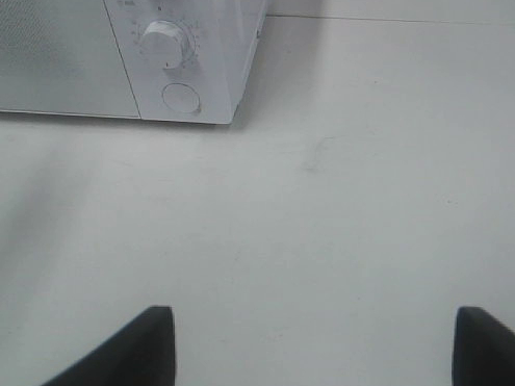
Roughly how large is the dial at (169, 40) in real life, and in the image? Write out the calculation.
Physical size ~ 3.9 cm
Edge pixels: (150, 60), (181, 28)
Size in the image = sqrt((181 - 150)**2 + (60 - 28)**2) = 45 px
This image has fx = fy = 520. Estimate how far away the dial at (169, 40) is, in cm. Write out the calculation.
Depth = focal length * physical size / size in the image = 520 * 3.9 / 45 = 45.1 cm
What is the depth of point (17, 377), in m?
0.366
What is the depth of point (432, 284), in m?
0.417
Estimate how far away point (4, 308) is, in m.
0.401
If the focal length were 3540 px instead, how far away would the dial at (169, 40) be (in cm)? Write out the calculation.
Depth = focal length * physical size / size in the image = 3540 * 3.9 / 45 = 306.8 cm
